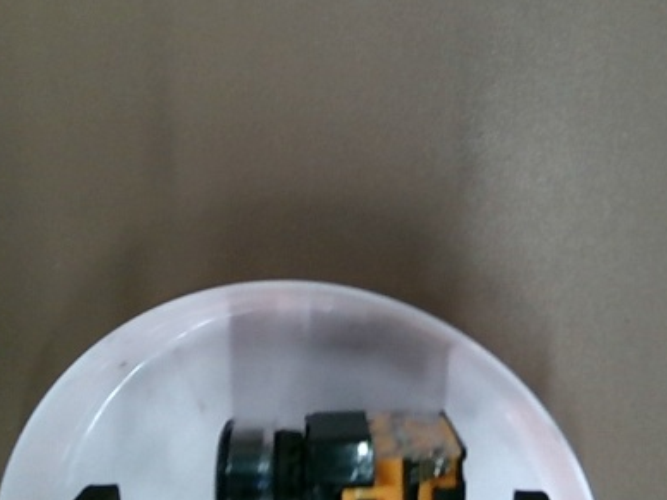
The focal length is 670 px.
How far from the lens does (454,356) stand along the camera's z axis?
194 mm

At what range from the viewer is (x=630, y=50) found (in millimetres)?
192

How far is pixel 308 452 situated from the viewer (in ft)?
0.601

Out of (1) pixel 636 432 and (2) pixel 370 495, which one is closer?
(2) pixel 370 495

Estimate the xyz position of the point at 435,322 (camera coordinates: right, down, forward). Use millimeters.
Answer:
(29, 21, 190)

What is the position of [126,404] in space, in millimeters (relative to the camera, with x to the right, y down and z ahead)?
(-65, 49, 211)

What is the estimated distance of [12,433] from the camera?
0.224 metres

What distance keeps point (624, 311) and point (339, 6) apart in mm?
126

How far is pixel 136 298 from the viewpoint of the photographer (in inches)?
8.52

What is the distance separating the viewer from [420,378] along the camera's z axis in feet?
0.655

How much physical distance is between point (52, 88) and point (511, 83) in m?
0.142

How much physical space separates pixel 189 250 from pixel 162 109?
0.044 m

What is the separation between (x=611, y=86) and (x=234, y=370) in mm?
141

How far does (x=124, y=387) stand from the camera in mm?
209

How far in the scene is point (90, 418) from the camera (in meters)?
0.211

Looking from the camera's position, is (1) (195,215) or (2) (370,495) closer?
(2) (370,495)

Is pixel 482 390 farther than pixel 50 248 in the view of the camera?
No
